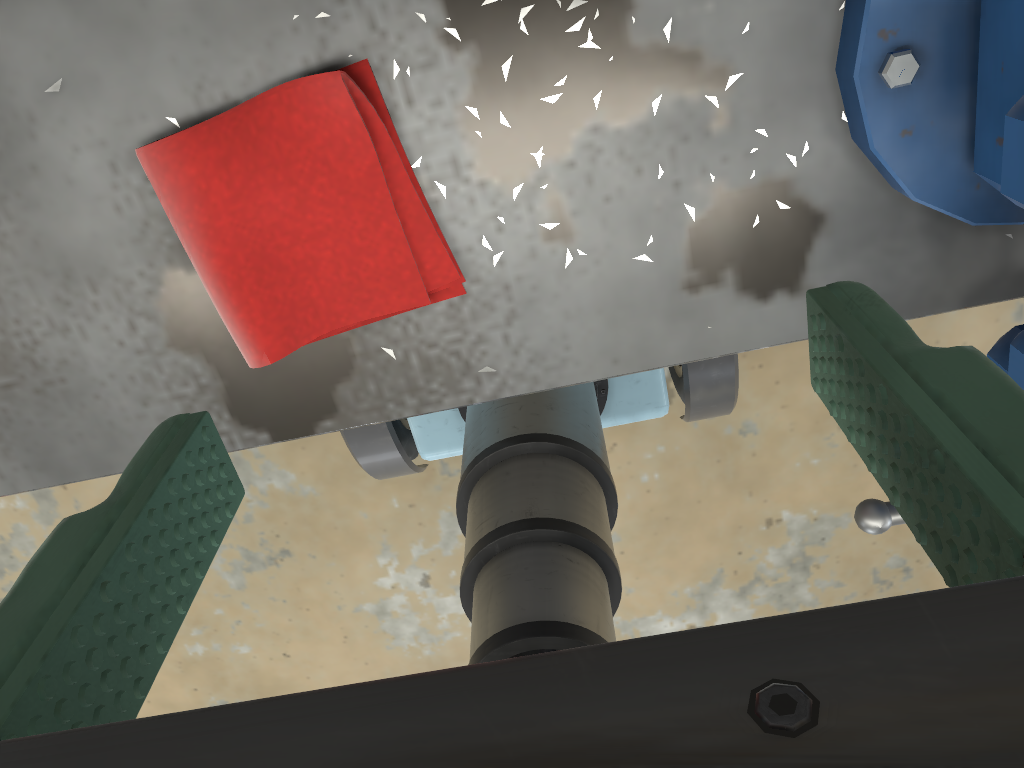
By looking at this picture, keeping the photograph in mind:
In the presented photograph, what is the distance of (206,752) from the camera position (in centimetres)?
6.4

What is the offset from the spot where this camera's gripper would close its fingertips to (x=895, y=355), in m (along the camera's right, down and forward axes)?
(0.055, -0.006, -0.037)

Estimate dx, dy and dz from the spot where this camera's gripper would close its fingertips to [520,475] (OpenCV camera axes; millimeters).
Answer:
(9, 83, 604)

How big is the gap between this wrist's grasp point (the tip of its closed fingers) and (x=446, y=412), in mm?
916

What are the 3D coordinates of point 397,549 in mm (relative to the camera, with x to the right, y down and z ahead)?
(-231, 335, 1643)

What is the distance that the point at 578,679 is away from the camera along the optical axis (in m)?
0.062

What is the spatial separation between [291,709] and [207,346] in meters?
0.396

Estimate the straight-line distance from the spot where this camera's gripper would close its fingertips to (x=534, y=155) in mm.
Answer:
257

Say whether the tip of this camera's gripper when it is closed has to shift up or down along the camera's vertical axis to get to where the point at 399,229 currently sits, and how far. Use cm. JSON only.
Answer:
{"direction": "up", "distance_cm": 7.7}

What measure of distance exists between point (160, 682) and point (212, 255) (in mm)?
1735

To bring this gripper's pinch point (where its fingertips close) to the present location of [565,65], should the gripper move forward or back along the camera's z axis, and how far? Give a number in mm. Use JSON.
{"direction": "forward", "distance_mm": 213}

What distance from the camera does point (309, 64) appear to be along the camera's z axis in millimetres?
366

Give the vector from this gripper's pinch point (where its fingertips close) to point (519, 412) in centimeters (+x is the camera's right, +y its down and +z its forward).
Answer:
(0.9, 2.7, 68.5)

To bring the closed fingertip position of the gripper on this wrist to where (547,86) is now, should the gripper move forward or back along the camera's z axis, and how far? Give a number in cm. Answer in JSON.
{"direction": "forward", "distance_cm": 21.7}

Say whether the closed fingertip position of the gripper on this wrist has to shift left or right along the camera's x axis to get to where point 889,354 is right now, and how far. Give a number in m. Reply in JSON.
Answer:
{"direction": "right", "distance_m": 0.055}

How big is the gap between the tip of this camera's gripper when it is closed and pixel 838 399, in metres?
0.058

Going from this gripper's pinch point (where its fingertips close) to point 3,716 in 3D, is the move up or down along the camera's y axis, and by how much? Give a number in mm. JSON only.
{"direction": "down", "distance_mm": 35}

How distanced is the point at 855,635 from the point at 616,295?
0.365 meters

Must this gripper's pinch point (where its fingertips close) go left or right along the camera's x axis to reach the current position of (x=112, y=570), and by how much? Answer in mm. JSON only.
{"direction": "left", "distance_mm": 56}

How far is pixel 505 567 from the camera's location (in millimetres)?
669
